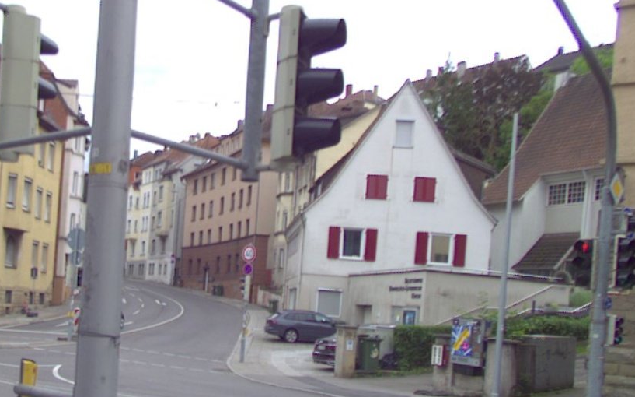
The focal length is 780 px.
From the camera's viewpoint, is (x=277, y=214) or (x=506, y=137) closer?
(x=277, y=214)

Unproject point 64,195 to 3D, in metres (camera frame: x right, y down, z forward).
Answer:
(-17.51, -0.44, 52.64)

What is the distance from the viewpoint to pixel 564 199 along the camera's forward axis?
52361 millimetres

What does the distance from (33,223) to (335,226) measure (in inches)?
724

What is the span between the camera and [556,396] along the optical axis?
1809cm

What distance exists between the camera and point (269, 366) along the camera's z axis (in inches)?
1022

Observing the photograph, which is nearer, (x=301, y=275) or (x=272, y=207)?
(x=301, y=275)

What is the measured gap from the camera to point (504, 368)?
57.2 feet

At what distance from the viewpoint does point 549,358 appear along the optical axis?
19.7 meters

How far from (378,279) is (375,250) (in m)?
3.95

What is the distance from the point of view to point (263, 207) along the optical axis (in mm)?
68018

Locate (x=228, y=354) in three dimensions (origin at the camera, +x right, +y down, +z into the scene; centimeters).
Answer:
(-344, 590, 3012)

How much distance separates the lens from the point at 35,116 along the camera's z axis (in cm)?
399

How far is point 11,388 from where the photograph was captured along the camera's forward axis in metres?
12.6

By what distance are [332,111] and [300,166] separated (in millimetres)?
56788

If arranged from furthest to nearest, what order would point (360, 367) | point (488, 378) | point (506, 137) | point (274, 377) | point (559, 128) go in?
1. point (506, 137)
2. point (559, 128)
3. point (360, 367)
4. point (274, 377)
5. point (488, 378)

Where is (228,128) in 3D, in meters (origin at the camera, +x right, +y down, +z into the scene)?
(-0.49, -0.37, 4.32)

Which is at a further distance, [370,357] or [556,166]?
[556,166]

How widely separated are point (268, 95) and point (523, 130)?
70507 millimetres

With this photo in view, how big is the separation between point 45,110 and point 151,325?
37639 millimetres

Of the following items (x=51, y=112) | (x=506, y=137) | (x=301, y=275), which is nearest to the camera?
(x=51, y=112)

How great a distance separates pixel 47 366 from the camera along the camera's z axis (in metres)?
18.8

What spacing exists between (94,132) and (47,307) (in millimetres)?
45960
